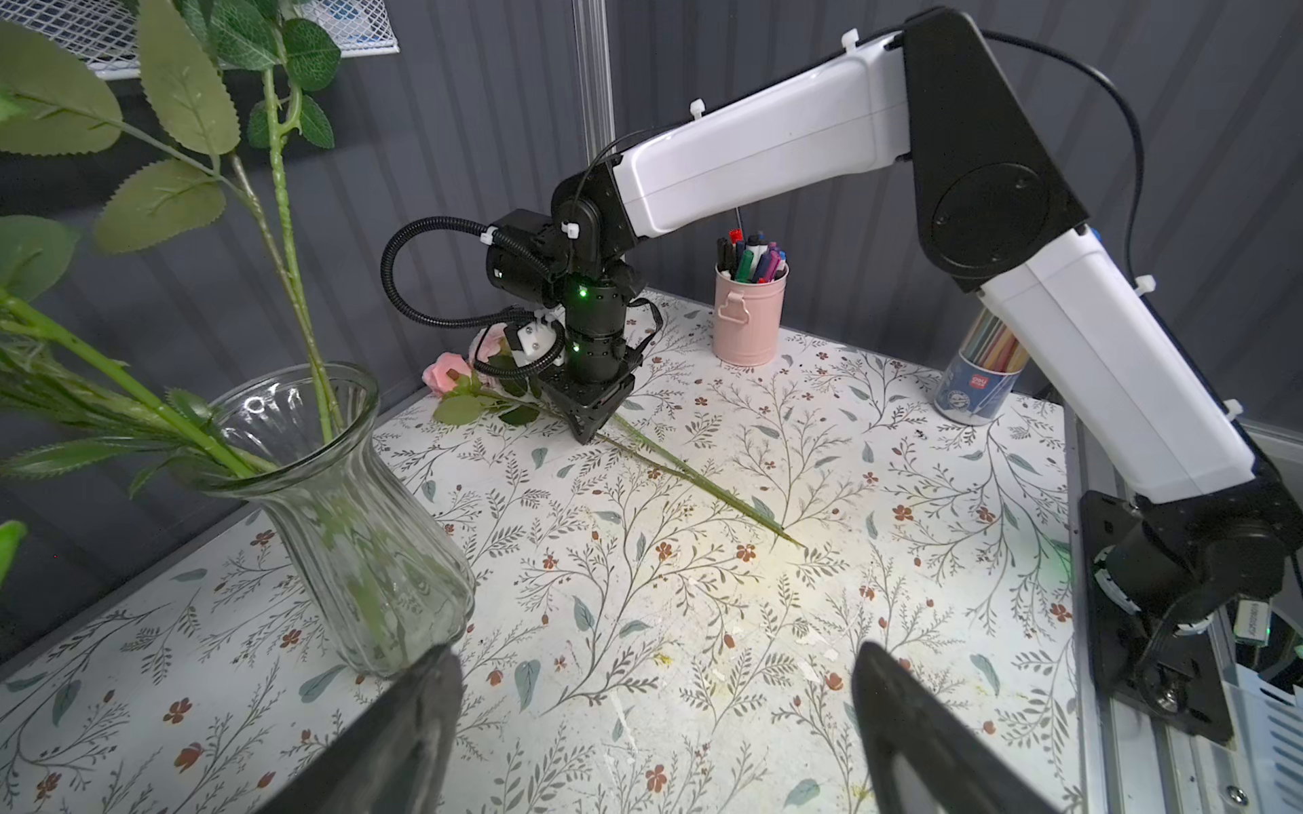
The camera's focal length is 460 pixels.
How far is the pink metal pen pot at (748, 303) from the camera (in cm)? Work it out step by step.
True span ≈ 10.8 cm
Edge pixels: (746, 366), (751, 284)
Span in pixels = sqrt((751 - 746)^2 + (366 - 284)^2) = 82 px
Distance = focal length * true span / span in pixels = 460 * 10.8 / 82 = 60.6 cm
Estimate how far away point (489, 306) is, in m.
0.695
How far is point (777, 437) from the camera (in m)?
0.528
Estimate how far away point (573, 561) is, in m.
0.418
